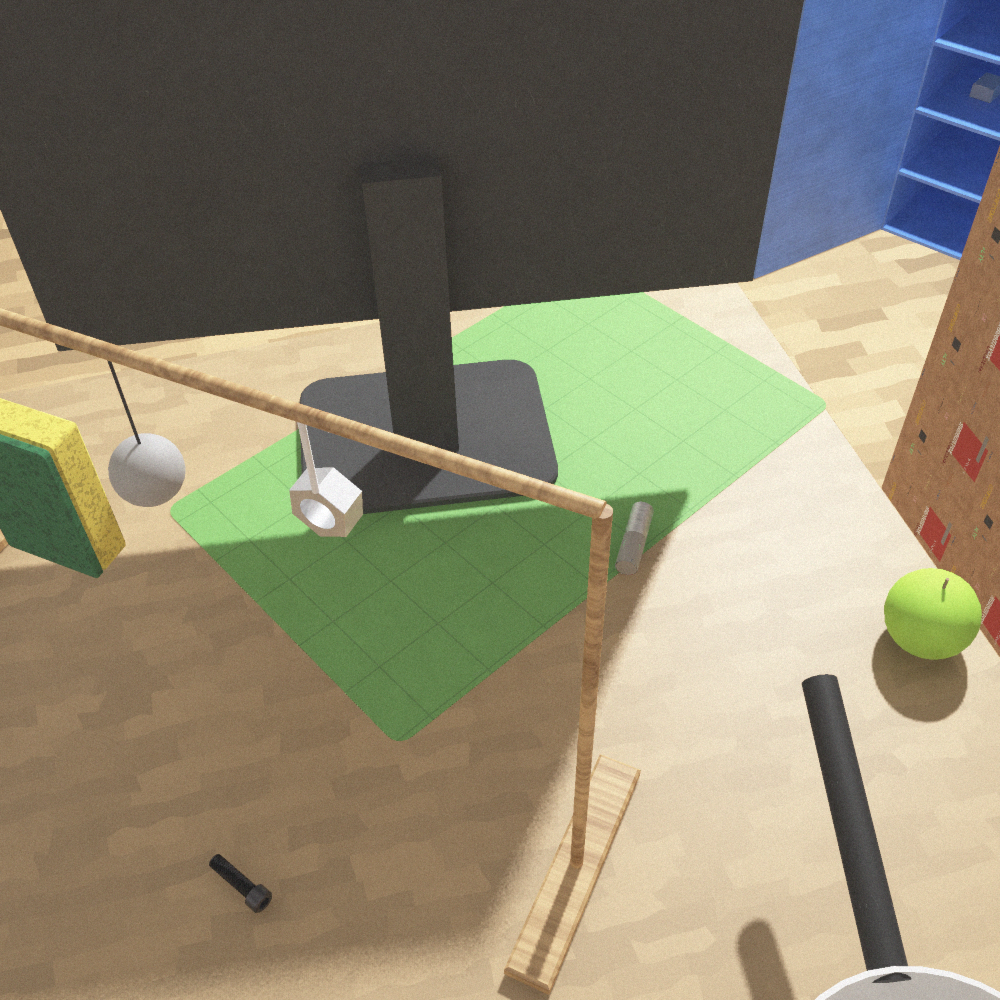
Q1. Does the sponge seen at (53, 493) sit beyond the 0.39 m mark from the camera? Format: JSON
A1. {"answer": true}

Q2. What depth would a depth sensor at the camera report for the monitor seen at (386, 184), in m? Format: JSON
A2. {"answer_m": 0.771}

Q3. The spot at pixel (899, 811) vs the spot at pixel (280, 333), which is nearer the lens? Format: JSON
A3. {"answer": "spot at pixel (899, 811)"}

Q4. Determine the distance from the spot at pixel (462, 44) to the sponge seen at (53, 493). Use m. Format: JSON
A4. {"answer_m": 0.389}

Q5. What depth would a depth sensor at the camera report for the ball seen at (146, 470), in m? Format: JSON
A5. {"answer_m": 0.582}

